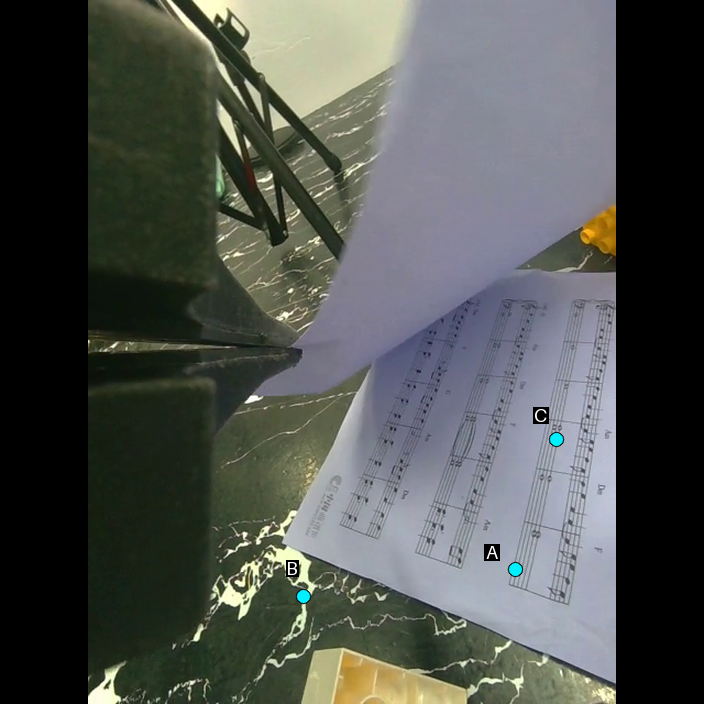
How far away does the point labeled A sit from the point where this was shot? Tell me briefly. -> That's 0.174 metres.
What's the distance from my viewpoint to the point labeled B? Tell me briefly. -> About 0.202 metres.
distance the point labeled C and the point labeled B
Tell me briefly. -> It comes to 0.141 metres.
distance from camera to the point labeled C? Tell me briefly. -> It's 0.203 metres away.
